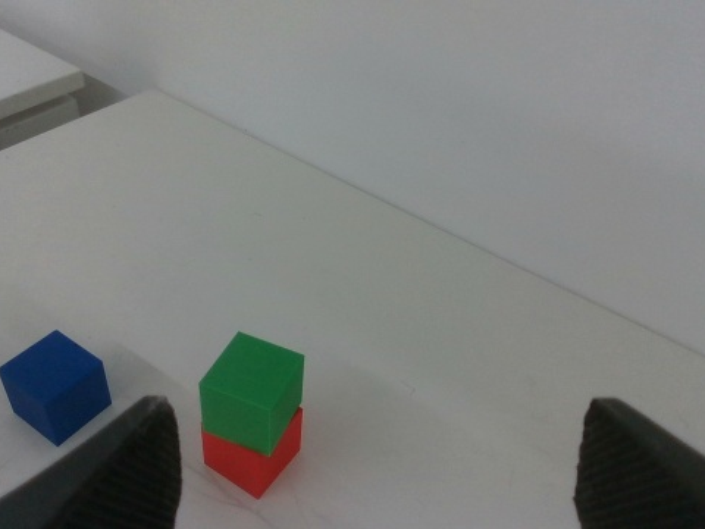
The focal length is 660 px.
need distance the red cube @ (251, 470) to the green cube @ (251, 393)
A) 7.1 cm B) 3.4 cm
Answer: A
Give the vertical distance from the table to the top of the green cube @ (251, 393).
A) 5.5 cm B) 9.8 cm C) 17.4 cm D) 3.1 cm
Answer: B
